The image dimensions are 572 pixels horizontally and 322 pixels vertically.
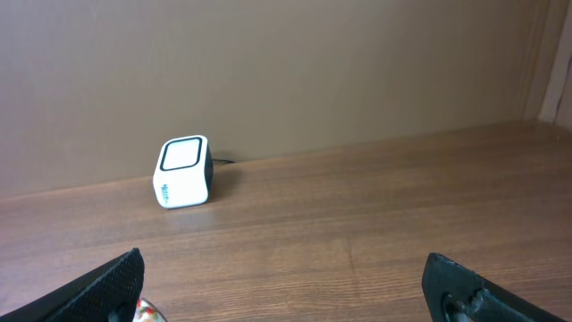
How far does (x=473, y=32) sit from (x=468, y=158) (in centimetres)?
24.3

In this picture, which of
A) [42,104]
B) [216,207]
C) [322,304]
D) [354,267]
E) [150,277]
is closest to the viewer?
[322,304]

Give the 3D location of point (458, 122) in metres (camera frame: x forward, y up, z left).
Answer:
(0.619, 0.081, -0.375)

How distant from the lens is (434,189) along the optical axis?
0.44m

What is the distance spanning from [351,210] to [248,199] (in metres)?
0.17

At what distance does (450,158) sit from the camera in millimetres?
520

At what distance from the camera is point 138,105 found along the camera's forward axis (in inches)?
23.04

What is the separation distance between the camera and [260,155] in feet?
2.10

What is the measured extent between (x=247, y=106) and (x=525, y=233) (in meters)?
0.48

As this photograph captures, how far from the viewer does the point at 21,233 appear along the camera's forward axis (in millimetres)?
506

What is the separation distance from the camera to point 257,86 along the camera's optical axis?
0.58 m

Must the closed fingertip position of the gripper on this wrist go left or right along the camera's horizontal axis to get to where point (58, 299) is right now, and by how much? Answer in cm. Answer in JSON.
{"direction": "left", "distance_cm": 4.9}

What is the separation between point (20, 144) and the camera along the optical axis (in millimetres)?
611

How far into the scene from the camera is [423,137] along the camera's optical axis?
0.62 meters

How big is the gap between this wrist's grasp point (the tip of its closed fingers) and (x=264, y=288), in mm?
251

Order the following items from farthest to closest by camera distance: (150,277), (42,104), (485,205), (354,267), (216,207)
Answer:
(42,104)
(216,207)
(485,205)
(150,277)
(354,267)

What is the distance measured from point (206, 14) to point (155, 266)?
0.42m

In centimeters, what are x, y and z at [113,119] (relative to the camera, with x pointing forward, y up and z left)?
(59.5, 8.4, 35.2)

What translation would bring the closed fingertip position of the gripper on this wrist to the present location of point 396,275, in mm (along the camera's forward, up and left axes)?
(215, -90, -122)

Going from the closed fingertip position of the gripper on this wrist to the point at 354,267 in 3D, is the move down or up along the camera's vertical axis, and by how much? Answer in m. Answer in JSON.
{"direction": "down", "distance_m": 0.088}

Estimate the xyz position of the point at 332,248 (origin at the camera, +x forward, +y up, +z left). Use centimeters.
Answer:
(36.2, -11.0, -6.1)

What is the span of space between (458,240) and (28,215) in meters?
0.74

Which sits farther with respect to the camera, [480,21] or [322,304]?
[480,21]

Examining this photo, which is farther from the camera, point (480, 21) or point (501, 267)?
point (480, 21)

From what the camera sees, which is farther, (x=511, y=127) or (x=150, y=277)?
(x=511, y=127)

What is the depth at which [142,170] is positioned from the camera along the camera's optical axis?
0.65 meters

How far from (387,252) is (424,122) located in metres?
0.38
